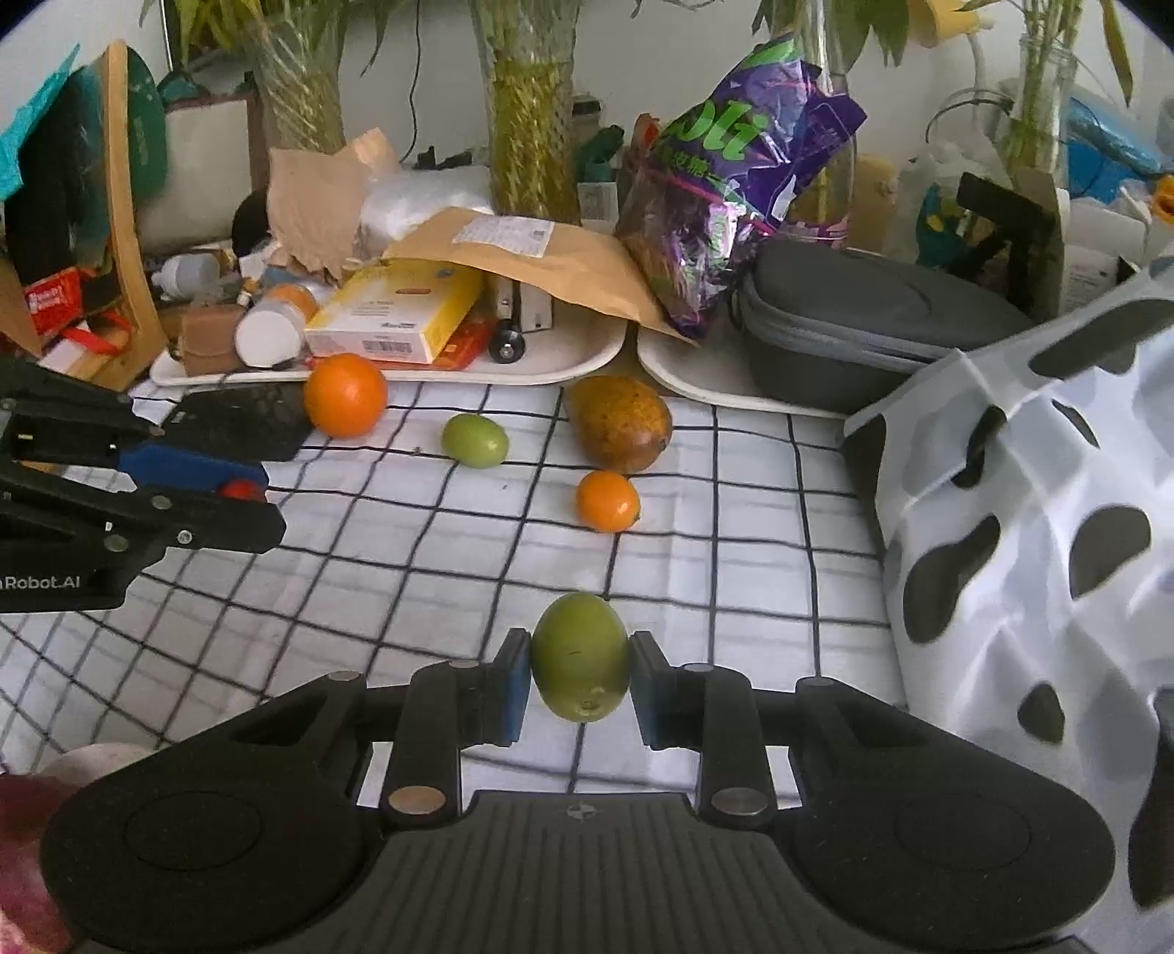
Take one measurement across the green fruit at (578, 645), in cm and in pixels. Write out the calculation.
Physical size ≈ 3.4 cm
Edge pixels: (573, 594), (586, 721)
Apparent size = √((586 - 573)² + (721 - 594)²) = 128 px
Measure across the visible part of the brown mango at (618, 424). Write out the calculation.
Physical size ≈ 5.3 cm
Edge pixels: (571, 424), (671, 424)
Apparent size = 671 - 571 = 100 px
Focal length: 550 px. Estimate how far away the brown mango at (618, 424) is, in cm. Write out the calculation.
Distance from the camera = focal length · physical size / apparent size = 550 · 5.3 / 100 = 29.1 cm
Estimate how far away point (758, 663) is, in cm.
21.0
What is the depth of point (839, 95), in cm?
24.7
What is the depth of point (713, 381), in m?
0.319
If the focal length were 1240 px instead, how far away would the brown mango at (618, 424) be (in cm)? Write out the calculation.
Distance from the camera = focal length · physical size / apparent size = 1240 · 5.3 / 100 = 65.7 cm
